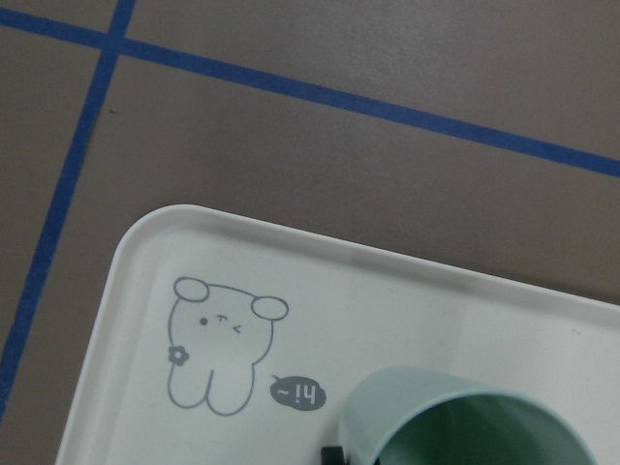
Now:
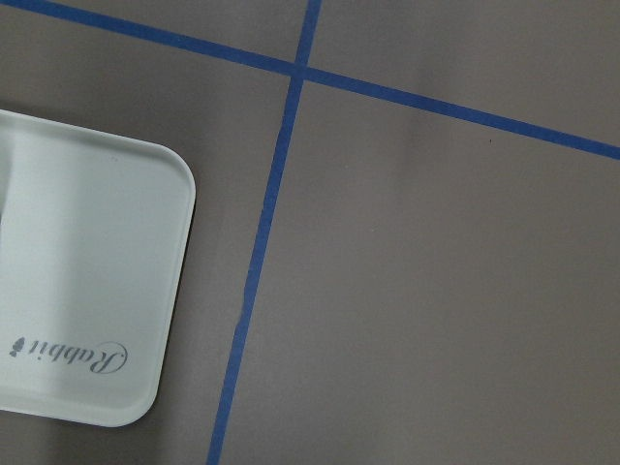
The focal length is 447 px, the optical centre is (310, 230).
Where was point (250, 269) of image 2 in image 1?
out of view
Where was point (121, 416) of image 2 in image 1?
out of view
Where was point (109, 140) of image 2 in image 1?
[573, 307]
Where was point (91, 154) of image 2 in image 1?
[548, 326]
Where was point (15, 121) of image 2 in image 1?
[451, 280]
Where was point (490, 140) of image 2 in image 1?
out of view
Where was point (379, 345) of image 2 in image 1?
out of view
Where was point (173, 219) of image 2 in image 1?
out of view
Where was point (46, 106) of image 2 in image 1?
[485, 258]
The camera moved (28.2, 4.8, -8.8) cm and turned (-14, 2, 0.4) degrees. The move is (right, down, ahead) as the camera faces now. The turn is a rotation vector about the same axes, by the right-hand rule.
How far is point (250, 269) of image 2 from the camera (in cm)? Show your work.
In image 1: out of view, so can't triangulate
Depth by eye ~ 35.8 cm
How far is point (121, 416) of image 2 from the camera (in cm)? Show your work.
In image 1: out of view, so can't triangulate
Depth by eye ~ 35.5 cm
